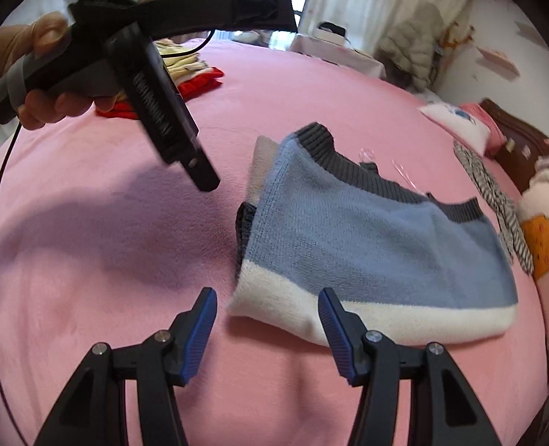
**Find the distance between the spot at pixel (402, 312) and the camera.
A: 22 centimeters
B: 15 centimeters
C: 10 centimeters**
B

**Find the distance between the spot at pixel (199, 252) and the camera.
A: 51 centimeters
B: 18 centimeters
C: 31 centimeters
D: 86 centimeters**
B

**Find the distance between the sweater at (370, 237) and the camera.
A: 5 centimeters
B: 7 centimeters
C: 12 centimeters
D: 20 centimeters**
D

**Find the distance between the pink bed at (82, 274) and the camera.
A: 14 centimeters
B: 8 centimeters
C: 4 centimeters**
A

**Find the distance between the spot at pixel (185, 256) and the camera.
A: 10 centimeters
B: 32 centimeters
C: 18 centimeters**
C

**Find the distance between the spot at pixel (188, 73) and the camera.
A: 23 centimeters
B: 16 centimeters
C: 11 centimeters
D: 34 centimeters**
D

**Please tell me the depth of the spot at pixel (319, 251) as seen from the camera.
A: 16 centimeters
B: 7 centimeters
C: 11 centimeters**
A

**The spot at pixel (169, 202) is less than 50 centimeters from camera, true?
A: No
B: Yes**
B

